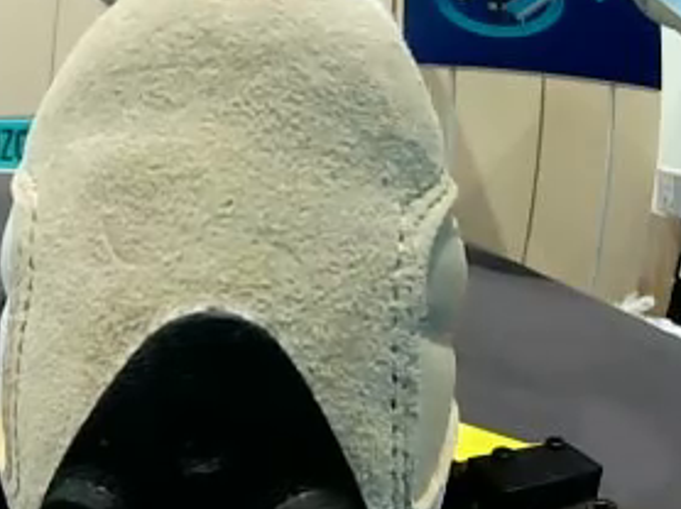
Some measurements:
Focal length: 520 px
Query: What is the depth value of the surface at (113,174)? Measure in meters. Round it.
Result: Maybe 0.05 meters.
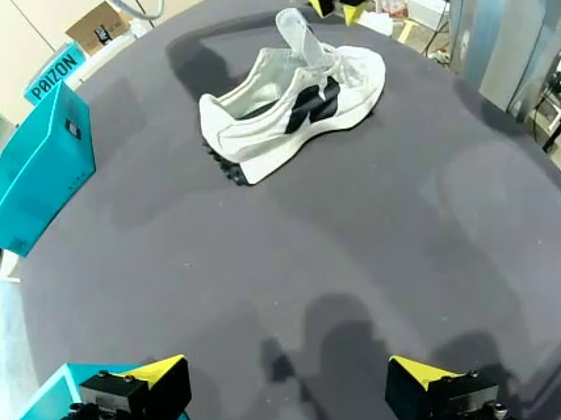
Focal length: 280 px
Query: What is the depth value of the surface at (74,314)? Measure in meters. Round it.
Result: Maybe 0.34 meters.
